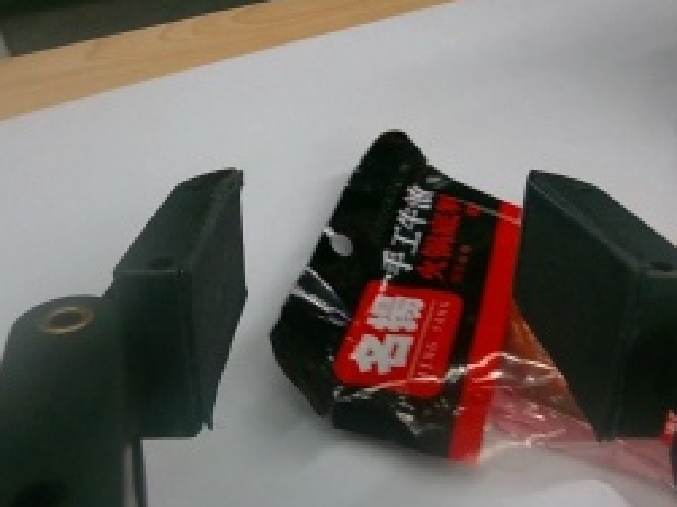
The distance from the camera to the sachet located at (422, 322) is 18.2 centimeters.
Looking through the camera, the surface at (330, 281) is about 18.7 centimeters away.
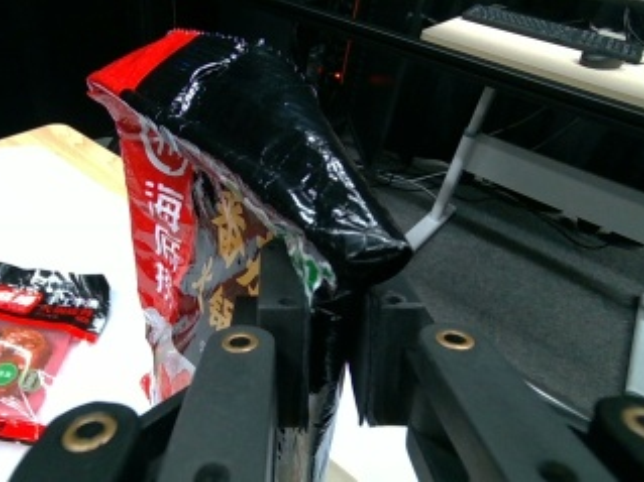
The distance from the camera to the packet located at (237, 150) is 9.2 centimeters.
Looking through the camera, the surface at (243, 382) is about 6.0 centimeters away.
